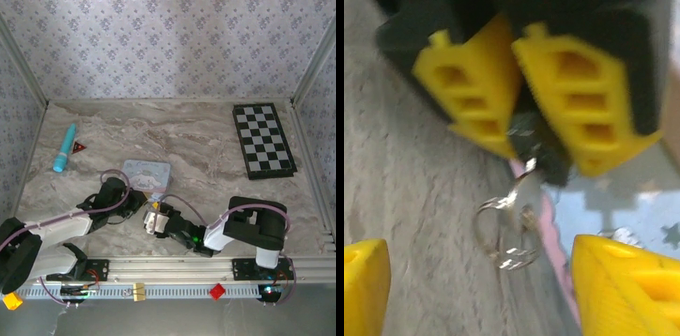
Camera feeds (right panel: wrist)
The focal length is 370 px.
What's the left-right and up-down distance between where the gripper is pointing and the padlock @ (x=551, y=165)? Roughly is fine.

To face the padlock @ (x=551, y=165) head-on, the hand should translate 0.02m right and 0.02m up.

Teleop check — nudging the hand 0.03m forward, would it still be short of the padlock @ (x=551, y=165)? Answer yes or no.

No

